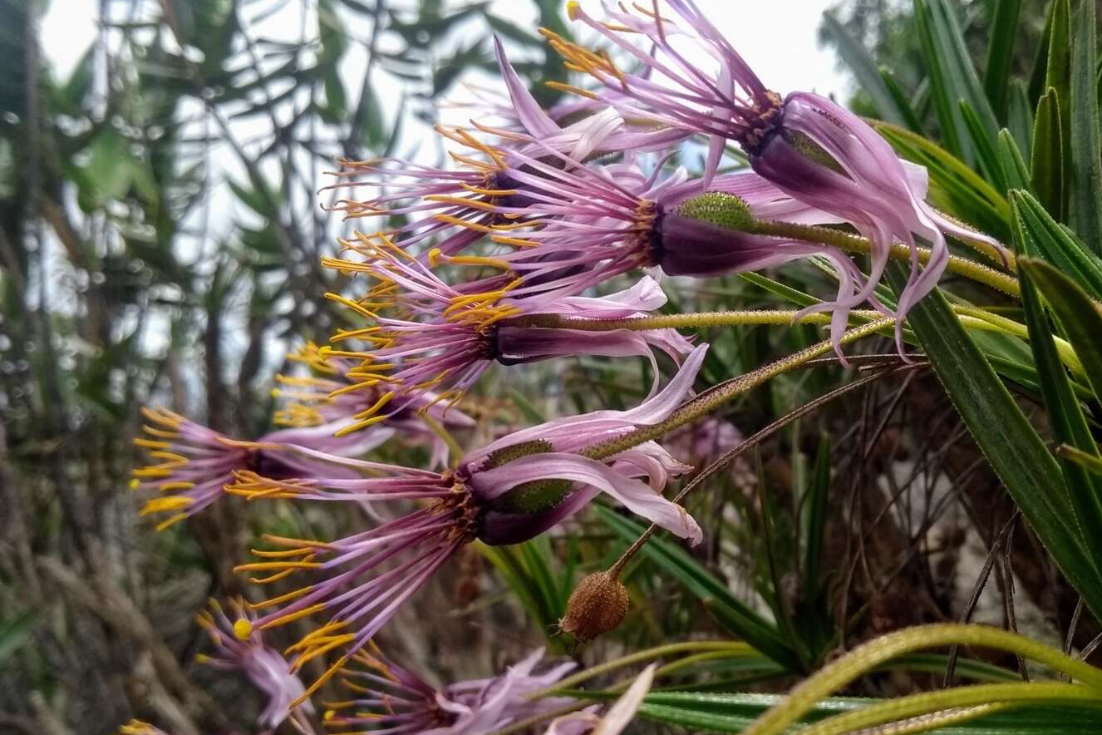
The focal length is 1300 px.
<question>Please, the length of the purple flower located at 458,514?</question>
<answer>approx. 8.2 centimetres</answer>
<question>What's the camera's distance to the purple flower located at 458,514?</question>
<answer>approx. 22.3 centimetres</answer>
